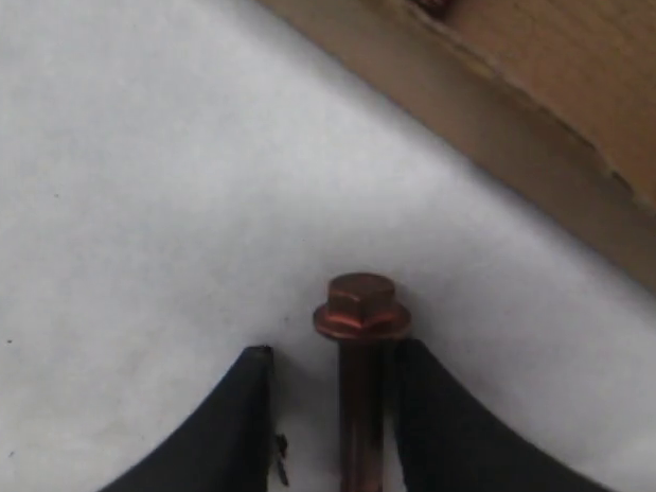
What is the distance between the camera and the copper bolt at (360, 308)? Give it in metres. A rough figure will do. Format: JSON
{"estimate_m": 0.09}
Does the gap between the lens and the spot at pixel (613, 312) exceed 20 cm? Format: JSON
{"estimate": false}
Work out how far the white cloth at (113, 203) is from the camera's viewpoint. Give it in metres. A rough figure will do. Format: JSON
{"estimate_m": 0.11}
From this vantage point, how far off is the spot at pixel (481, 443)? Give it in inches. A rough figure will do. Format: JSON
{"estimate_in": 3}
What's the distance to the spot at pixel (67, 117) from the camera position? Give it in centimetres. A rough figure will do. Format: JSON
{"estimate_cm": 10}
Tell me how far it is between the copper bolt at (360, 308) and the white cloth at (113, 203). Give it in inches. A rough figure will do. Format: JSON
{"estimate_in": 2}
